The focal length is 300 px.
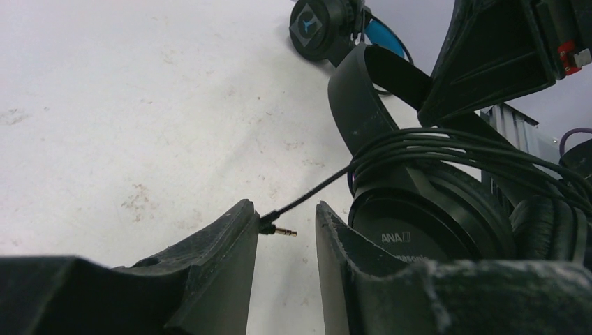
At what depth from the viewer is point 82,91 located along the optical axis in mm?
314

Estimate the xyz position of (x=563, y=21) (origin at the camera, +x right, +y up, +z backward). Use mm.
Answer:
(146, 81, -163)

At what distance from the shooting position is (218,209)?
0.29 m

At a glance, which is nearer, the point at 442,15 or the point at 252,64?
the point at 252,64

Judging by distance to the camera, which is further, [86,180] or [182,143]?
[182,143]

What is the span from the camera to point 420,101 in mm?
227

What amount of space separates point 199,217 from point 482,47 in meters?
0.25

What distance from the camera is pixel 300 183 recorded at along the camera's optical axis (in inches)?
13.24

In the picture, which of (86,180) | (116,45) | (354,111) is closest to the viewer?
(354,111)

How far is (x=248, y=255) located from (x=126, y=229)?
0.17 metres

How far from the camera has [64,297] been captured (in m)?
0.03

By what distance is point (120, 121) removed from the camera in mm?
307

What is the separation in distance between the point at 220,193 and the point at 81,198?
11.6 cm

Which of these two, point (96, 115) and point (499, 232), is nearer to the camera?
point (499, 232)

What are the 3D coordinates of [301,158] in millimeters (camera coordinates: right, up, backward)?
(9, 15, -359)

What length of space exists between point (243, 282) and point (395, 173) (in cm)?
7.6

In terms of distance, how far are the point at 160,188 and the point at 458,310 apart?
28.6 centimetres

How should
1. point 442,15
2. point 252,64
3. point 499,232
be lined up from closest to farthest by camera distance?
point 499,232 → point 252,64 → point 442,15

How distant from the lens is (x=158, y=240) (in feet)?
0.83

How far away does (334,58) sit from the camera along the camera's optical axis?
1.480 ft

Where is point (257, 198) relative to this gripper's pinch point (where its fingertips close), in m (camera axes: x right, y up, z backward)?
(-0.032, -0.011, -0.157)

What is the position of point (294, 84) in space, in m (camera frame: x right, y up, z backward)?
(0.001, 0.126, -0.441)

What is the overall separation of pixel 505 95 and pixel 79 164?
0.34 m

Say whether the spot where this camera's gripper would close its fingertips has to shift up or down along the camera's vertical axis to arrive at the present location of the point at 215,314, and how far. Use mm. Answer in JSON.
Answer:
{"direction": "down", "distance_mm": 22}

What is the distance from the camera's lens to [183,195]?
0.927ft

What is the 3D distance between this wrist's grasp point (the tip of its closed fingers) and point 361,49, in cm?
9.7

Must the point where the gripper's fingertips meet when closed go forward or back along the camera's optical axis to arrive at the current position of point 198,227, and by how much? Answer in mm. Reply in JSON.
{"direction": "forward", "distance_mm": 120}
